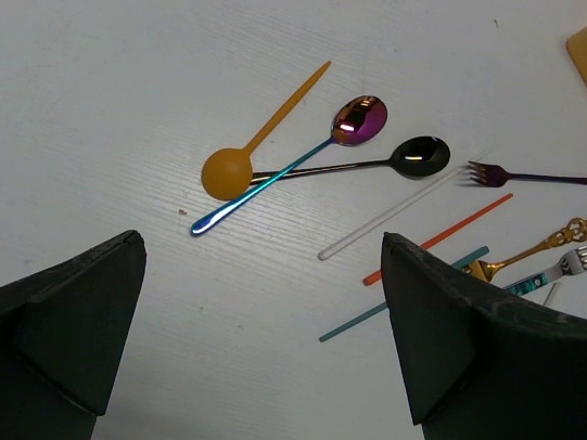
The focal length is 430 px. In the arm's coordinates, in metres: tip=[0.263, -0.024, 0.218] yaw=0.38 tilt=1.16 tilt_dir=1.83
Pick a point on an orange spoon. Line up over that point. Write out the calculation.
Orange spoon: pixel (228, 171)
Going straight down, the gripper lands at: (201, 278)
Offset right in the image: about 0.016 m
Offset up in the image: about 0.087 m
Image right, in the arm's axes = (cos(yaw), sin(yaw)) = (cos(0.38), sin(0.38)) = (0.929, 0.371)
Image up, in the arm's axes = (-sin(yaw), cos(yaw)) = (-0.371, 0.929)
Move = offset right * image right + offset up * image up = 0.016 * (0.929, 0.371) + 0.087 * (-0.371, 0.929) = (-0.017, 0.087) m
Target = tip + move = (0.263, -0.024) + (-0.017, 0.087) = (0.246, 0.063) m
Length of the move = sqrt((-0.017)^2 + 0.087^2) = 0.089 m
Lined up before moving (within 0.02 m)? 0.089 >= 0.02, so no
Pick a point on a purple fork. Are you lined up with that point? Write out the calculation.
Purple fork: pixel (485, 175)
Going straight down, the gripper lands at: (201, 278)
Offset right in the image: about 0.276 m
Offset up in the image: about 0.107 m
Image right, in the arm's axes = (cos(yaw), sin(yaw)) = (cos(0.38), sin(0.38)) = (0.929, 0.371)
Image up, in the arm's axes = (-sin(yaw), cos(yaw)) = (-0.371, 0.929)
Move = offset right * image right + offset up * image up = 0.276 * (0.929, 0.371) + 0.107 * (-0.371, 0.929) = (0.217, 0.202) m
Target = tip + move = (0.263, -0.024) + (0.217, 0.202) = (0.480, 0.178) m
Length of the move = sqrt(0.217^2 + 0.202^2) = 0.296 m
Lined up (within 0.02 m)? 0.296 >= 0.02, so no
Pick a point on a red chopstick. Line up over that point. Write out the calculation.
Red chopstick: pixel (445, 234)
Going straight down, the gripper lands at: (201, 278)
Offset right in the image: about 0.227 m
Offset up in the image: about 0.045 m
Image right, in the arm's axes = (cos(yaw), sin(yaw)) = (cos(0.38), sin(0.38)) = (0.929, 0.371)
Image up, in the arm's axes = (-sin(yaw), cos(yaw)) = (-0.371, 0.929)
Move = offset right * image right + offset up * image up = 0.227 * (0.929, 0.371) + 0.045 * (-0.371, 0.929) = (0.194, 0.126) m
Target = tip + move = (0.263, -0.024) + (0.194, 0.126) = (0.457, 0.102) m
Length of the move = sqrt(0.194^2 + 0.126^2) = 0.231 m
Lined up before moving (within 0.02 m)? 0.231 >= 0.02, so no
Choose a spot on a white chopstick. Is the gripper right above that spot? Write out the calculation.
White chopstick: pixel (391, 212)
Going straight down, the gripper lands at: (201, 278)
Offset right in the image: about 0.171 m
Offset up in the image: about 0.063 m
Image right, in the arm's axes = (cos(yaw), sin(yaw)) = (cos(0.38), sin(0.38)) = (0.929, 0.371)
Image up, in the arm's axes = (-sin(yaw), cos(yaw)) = (-0.371, 0.929)
Move = offset right * image right + offset up * image up = 0.171 * (0.929, 0.371) + 0.063 * (-0.371, 0.929) = (0.135, 0.122) m
Target = tip + move = (0.263, -0.024) + (0.135, 0.122) = (0.398, 0.098) m
Length of the move = sqrt(0.135^2 + 0.122^2) = 0.182 m
Lined up (within 0.02 m)? 0.182 >= 0.02, so no
